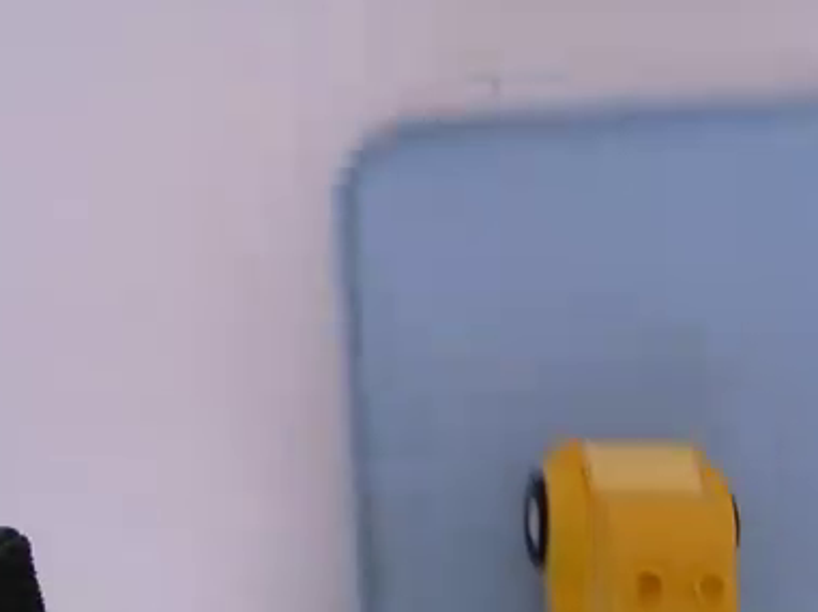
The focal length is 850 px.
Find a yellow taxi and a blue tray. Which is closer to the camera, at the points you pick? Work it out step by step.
Yellow taxi: pixel (630, 608), depth ≈ 19.4 cm
Blue tray: pixel (475, 321), depth ≈ 28.0 cm
Comparison: 19.4 < 28.0
Closer to the camera: yellow taxi
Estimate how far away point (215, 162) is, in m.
0.294
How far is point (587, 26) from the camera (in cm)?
31.2
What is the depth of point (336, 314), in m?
0.279
